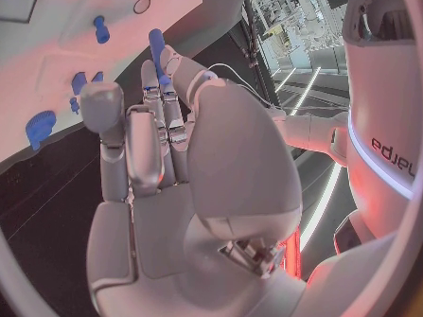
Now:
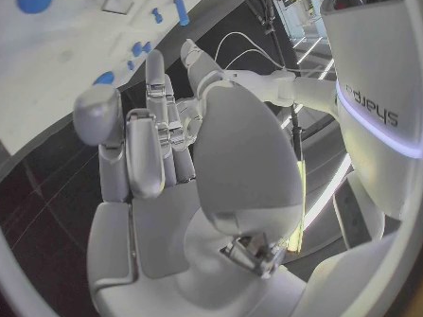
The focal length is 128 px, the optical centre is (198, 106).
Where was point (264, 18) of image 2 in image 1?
[248, 50]
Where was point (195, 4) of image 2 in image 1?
[173, 23]
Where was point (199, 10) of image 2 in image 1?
[176, 35]
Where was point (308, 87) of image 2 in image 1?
[302, 127]
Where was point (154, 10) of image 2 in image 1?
[98, 20]
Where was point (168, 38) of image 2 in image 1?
[134, 68]
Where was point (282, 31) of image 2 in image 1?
[262, 64]
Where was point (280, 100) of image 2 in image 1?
hidden
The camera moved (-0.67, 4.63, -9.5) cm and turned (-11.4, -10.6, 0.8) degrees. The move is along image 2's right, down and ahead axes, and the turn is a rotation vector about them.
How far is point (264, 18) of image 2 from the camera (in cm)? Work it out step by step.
Same point in image 1: (248, 50)
Lens distortion: too large to triangulate
Estimated depth ≈ 61.6 cm
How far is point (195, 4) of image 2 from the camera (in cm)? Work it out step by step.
Same point in image 1: (173, 23)
Lens distortion: too large to triangulate
Estimated depth ≈ 28.5 cm
